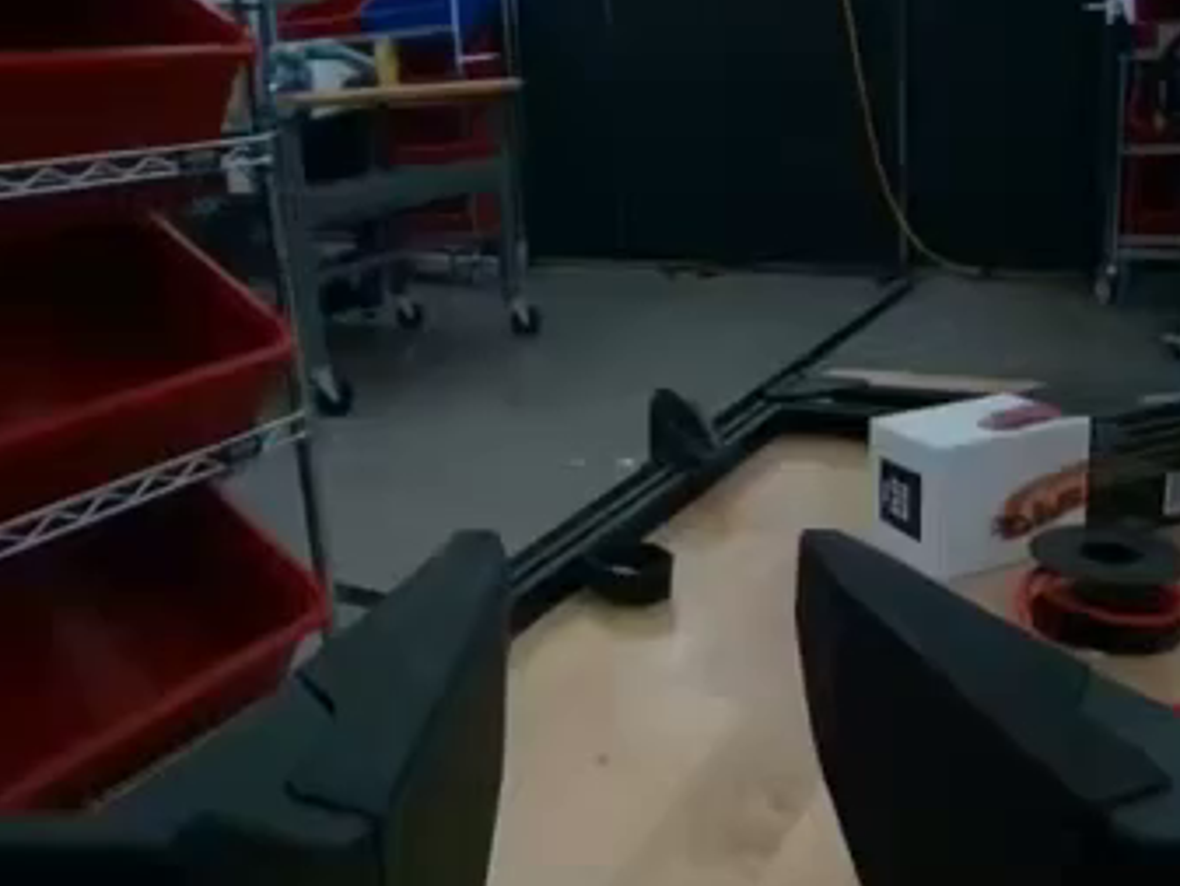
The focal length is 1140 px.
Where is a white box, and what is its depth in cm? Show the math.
Location: (982, 474)
Endpoints: (877, 486), (1087, 486)
Size in the image = 1087 - 877 = 210 px
Physical size ≈ 10.6 cm
Distance = focal length × physical size / size in the image = 1140 × 10.6 / 210 = 57.5 cm
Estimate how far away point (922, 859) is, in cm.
8.0
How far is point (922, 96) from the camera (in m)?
4.285
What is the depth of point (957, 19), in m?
4.177
